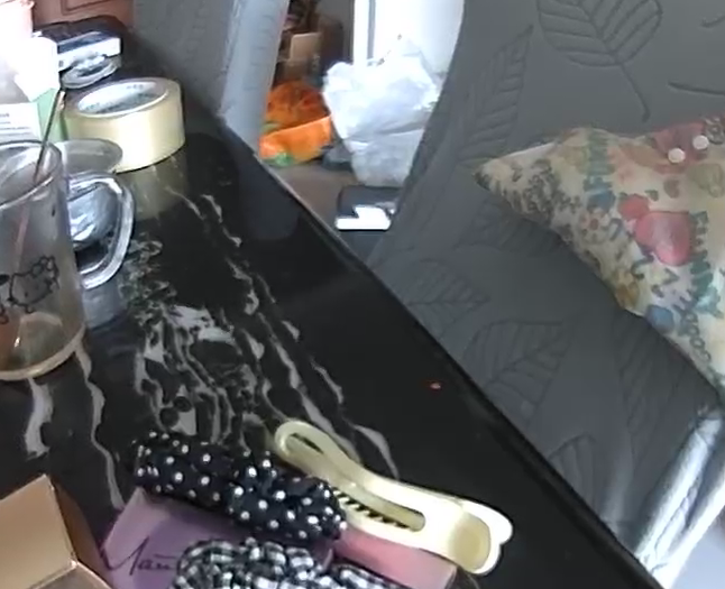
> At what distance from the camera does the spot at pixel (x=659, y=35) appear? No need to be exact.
458 millimetres
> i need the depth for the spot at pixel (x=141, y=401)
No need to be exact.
339 millimetres
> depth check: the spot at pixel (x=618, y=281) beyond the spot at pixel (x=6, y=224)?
yes
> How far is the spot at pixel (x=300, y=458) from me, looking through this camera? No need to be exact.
297 millimetres
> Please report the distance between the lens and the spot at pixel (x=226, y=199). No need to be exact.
506 millimetres
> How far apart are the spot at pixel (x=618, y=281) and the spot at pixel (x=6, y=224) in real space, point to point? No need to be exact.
316 millimetres
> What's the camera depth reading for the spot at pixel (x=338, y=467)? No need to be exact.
272 millimetres
